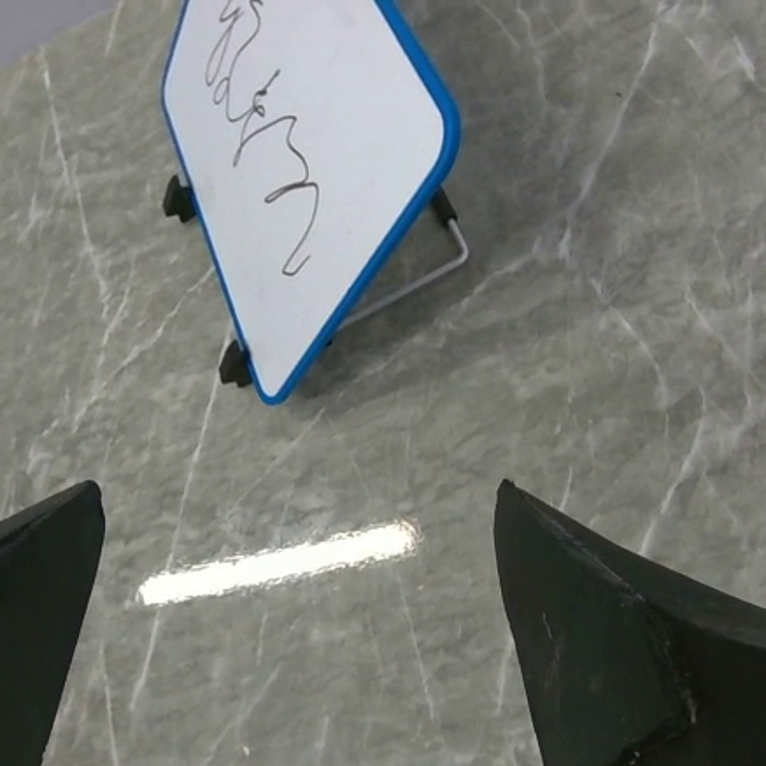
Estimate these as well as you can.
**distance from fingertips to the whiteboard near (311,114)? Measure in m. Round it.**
About 0.27 metres from the whiteboard.

